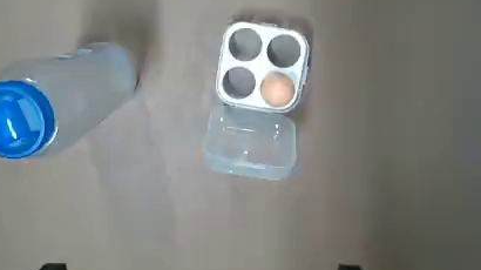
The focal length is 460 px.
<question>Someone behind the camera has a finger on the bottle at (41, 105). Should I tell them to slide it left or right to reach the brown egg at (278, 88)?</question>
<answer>right</answer>
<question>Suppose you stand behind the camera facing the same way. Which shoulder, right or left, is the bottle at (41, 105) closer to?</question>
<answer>left</answer>
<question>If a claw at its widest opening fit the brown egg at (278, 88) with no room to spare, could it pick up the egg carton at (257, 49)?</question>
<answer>no</answer>
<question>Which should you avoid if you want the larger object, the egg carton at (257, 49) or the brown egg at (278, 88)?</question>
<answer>the brown egg</answer>
